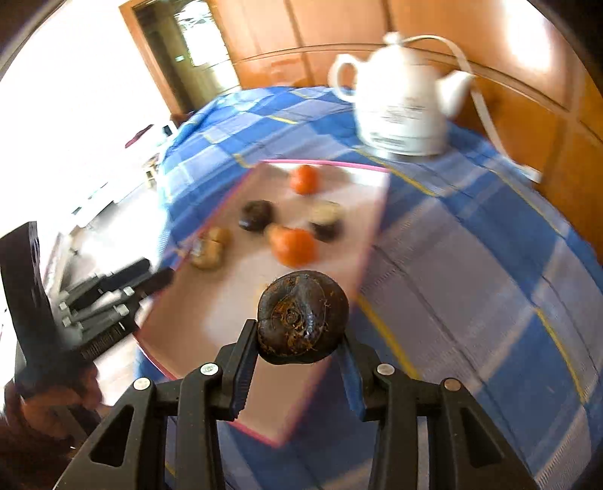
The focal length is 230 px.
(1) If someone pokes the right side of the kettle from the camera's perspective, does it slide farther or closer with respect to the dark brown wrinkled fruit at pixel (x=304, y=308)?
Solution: closer
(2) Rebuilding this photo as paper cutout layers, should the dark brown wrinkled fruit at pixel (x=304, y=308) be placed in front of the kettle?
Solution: yes
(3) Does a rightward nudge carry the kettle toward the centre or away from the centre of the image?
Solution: away from the centre
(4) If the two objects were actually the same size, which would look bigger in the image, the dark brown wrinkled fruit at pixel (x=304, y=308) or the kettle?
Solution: the dark brown wrinkled fruit
